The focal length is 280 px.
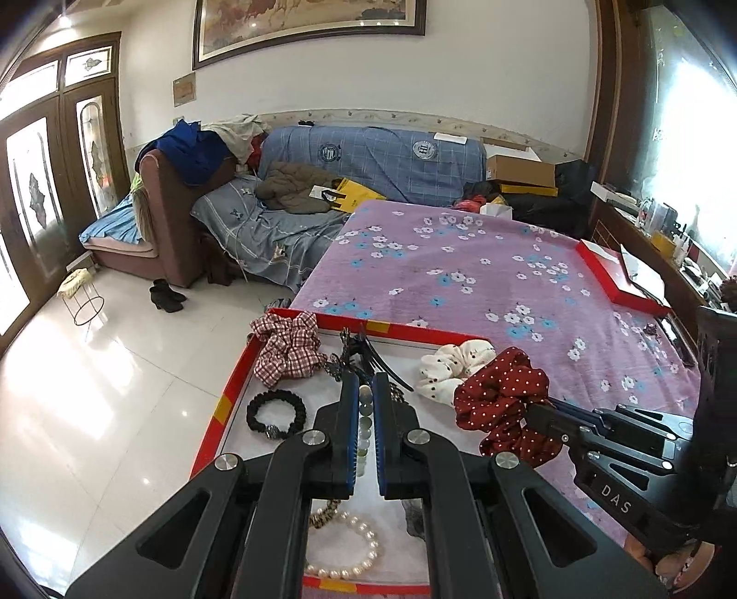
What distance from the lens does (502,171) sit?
3.780ft

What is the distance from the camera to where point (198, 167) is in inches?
49.25

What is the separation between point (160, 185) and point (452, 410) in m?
1.635

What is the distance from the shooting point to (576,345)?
1.131 feet

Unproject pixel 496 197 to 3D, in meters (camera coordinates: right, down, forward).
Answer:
(0.637, -0.543, 1.219)

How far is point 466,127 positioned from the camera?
1.463m

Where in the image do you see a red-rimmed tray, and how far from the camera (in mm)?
(233,383), 241 mm

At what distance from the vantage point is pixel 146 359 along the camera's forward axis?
46.63 inches

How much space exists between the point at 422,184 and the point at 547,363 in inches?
55.41

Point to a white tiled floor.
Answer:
[92, 415]

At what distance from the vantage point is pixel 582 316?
399mm

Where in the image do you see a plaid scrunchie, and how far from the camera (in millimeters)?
(288,348), 274 millimeters

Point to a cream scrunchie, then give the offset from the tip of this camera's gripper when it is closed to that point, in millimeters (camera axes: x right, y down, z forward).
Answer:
[449,371], offset (82, 28, 137)

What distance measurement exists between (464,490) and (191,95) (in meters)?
2.935

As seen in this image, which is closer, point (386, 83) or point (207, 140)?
point (207, 140)

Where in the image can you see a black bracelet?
(275, 414)

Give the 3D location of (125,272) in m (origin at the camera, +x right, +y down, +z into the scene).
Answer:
(-2.044, -0.303, 1.743)

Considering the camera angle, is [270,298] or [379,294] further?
[270,298]

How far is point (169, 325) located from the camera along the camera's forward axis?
1375 mm

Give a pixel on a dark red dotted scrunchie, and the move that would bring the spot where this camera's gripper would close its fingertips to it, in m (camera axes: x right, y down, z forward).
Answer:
(502,406), offset (0.092, 0.031, 0.037)

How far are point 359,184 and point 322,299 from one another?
51.73 inches

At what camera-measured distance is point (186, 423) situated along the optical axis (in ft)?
3.160

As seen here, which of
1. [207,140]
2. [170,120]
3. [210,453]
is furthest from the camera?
[170,120]
